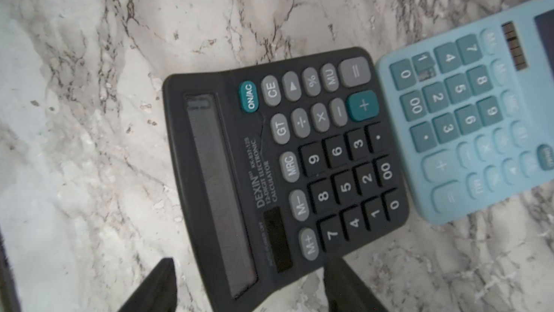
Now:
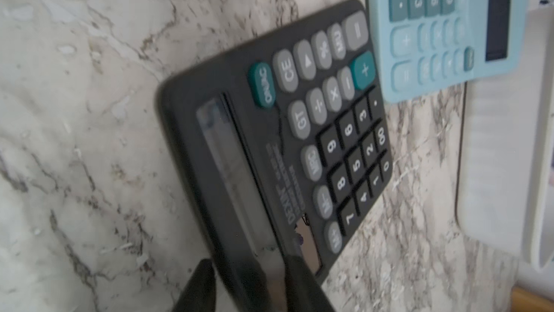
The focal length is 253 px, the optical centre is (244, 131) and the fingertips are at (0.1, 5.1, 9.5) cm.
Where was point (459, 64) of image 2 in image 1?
[531, 166]
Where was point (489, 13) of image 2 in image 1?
out of view
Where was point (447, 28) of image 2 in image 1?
[499, 136]
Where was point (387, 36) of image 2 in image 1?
[417, 165]
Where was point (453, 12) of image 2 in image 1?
[503, 119]
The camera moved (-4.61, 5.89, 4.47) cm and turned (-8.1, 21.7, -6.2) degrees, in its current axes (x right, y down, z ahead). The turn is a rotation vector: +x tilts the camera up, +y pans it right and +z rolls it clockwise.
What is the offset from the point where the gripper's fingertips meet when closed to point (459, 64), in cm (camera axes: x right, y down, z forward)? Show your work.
Match in image 1: (531, 166)
Lens distortion: small
Without the rotation = (531, 166) rotated by (8.1, -21.7, 6.2) degrees = (368, 144)
Parallax in x = 368 - 459 = -91 px
Pixels from centre = 368 - 244 = 124 px
Depth = (focal length * move right - pixels from centre * move ahead) / parallax = (253 * (-4.61) - 124 * 4.47) / (-91) = (-1166.33 - 554.28) / (-91) = -1720.61 / (-91) = 18.9 cm
Right of the camera ~ 16.1 cm
Down from the camera ~ -4.7 cm
From the fingertips = (right, down, depth) - fingertips = (16.1, -4.7, 18.9) - (0.1, 5.1, 9.5) = (16.0, -9.8, 9.4) cm
If I closed now, would that point be between the fingertips? no
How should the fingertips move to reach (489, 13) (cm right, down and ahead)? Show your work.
Match in image 1: out of view, so can't triangulate
Depth ~ 19.4 cm
Right of the camera ~ 18.9 cm
Down from the camera ~ -8.5 cm
From the fingertips = (right, down, depth) - fingertips = (18.9, -8.5, 19.4) - (0.1, 5.1, 9.5) = (18.8, -13.6, 9.9) cm
If I closed now, would that point be between the fingertips? no
